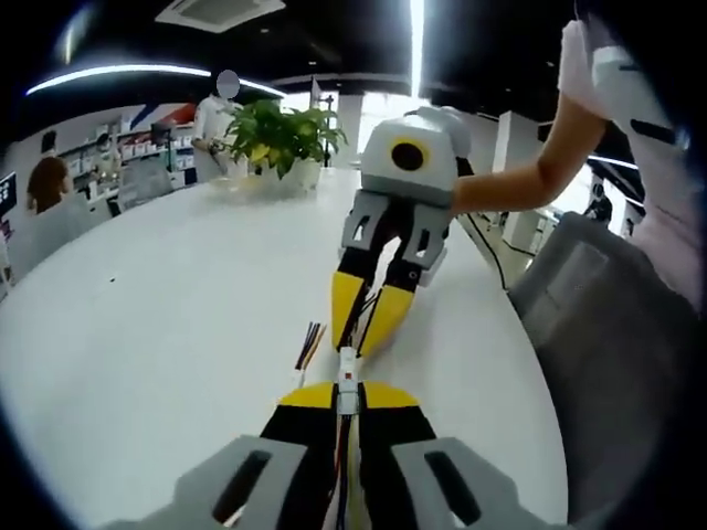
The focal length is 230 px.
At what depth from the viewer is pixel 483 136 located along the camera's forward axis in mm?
3952

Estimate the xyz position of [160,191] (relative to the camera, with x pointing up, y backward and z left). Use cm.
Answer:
(82.2, -164.4, 193.1)

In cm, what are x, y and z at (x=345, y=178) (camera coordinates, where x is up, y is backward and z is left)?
(44.5, -103.3, 3.5)

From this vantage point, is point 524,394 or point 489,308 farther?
point 489,308

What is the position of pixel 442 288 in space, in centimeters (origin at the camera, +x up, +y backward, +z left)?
(-1.7, -24.6, -10.0)

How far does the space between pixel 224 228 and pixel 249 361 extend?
0.307 meters

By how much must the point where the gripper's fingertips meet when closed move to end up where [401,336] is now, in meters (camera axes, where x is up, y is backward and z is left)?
(0.000, -0.056, -0.042)

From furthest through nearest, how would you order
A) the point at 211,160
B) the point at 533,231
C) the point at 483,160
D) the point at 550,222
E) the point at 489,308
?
the point at 483,160, the point at 533,231, the point at 550,222, the point at 211,160, the point at 489,308

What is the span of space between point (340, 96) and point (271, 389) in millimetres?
5893

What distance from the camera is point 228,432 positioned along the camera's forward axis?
0.314ft

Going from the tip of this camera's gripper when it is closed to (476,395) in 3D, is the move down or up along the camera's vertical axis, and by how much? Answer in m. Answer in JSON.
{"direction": "down", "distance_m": 0.034}

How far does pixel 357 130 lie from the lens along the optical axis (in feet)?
15.142

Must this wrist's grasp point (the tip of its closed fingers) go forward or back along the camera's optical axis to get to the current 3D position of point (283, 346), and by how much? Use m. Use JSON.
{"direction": "forward", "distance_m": 0.036}

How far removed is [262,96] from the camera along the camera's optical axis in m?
4.038

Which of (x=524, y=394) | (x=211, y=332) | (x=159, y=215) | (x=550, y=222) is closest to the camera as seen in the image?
(x=524, y=394)

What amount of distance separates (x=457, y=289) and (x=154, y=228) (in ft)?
1.914

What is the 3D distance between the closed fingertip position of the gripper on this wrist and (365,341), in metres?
0.028

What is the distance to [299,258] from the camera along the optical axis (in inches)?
11.07

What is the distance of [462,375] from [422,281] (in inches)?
3.08

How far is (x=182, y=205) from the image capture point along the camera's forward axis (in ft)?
1.753

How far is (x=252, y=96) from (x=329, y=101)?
3912mm

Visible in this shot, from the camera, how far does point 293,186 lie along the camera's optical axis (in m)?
0.690

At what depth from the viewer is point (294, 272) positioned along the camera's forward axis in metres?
0.254

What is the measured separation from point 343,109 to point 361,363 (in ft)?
18.921

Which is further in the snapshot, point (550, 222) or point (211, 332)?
point (550, 222)

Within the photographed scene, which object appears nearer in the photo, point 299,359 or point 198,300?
point 299,359

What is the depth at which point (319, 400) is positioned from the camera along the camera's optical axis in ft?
0.288
